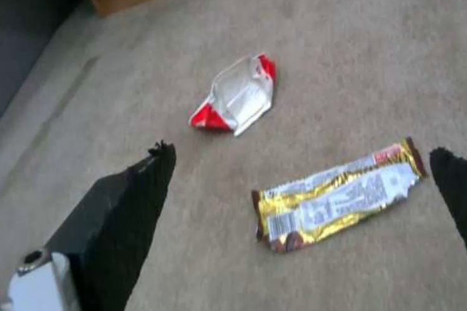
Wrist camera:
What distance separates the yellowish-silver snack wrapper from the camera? Around 35.7 centimetres
